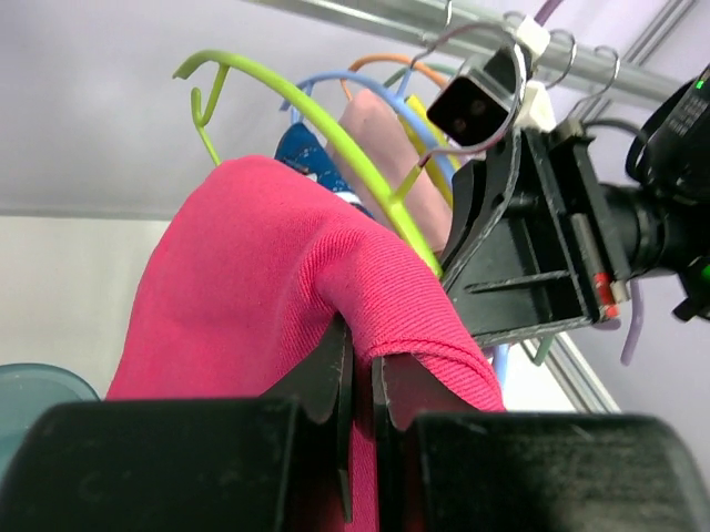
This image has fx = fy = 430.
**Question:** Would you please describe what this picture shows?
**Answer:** A gripper in the foreground holds a bright pink piece of fabric near a green hanger, while a second black gripper and several colourful hangers on a metal rail are seen behind it.

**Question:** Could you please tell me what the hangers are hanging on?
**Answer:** The hangers are hanging on a metal rail.

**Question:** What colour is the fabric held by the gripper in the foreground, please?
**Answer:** The fabric is bright pink.

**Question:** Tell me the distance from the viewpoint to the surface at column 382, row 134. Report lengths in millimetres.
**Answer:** Close to 465 millimetres.

